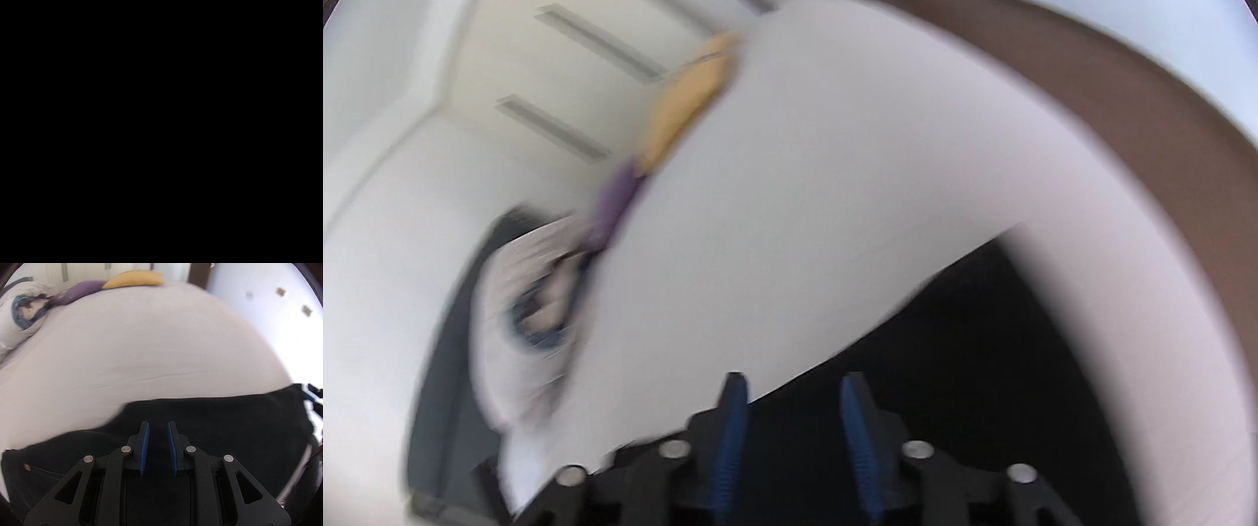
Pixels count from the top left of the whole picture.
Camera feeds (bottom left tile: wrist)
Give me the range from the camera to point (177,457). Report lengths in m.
0.074m
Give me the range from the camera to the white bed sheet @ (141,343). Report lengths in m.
0.327m
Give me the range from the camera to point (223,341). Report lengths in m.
0.382m
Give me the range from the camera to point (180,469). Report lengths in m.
0.065m
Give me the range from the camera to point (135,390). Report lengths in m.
0.242m
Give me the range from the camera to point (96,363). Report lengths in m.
0.277m
